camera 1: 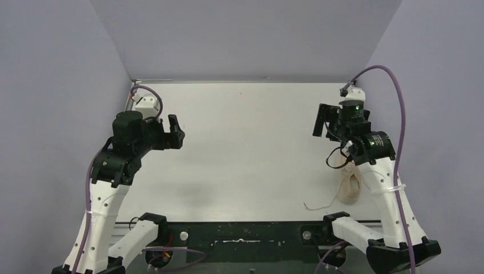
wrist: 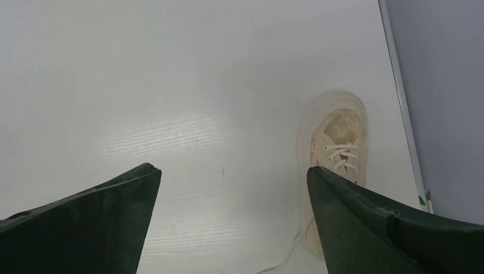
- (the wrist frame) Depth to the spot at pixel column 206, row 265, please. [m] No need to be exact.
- approximately 0.40 metres
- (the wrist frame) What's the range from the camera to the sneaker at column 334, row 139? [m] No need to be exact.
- approximately 0.37 metres
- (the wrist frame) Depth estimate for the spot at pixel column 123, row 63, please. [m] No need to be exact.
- approximately 0.43 metres
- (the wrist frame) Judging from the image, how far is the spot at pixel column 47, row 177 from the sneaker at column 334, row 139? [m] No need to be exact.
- approximately 0.46 metres
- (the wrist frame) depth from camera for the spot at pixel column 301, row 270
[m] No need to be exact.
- approximately 0.41 metres
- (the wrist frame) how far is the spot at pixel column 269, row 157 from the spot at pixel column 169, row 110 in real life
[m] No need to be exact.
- approximately 0.18 metres
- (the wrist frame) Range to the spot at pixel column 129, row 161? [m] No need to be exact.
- approximately 0.42 metres
